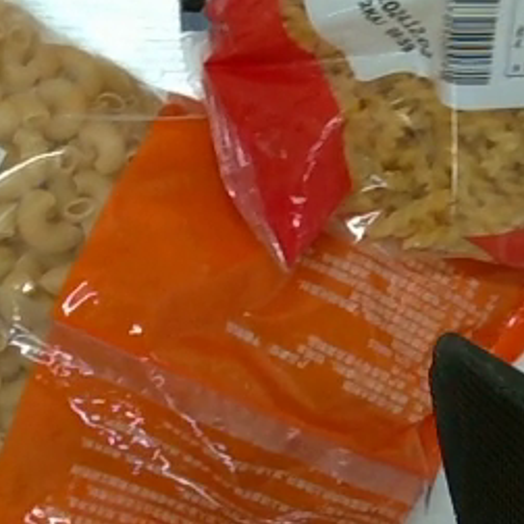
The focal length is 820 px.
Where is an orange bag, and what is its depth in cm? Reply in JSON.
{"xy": [223, 441], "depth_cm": 25.9}
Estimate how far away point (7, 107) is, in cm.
25.0
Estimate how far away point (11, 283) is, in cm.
24.6
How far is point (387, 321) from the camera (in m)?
0.272
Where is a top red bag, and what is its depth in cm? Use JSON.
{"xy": [514, 15], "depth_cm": 21.4}
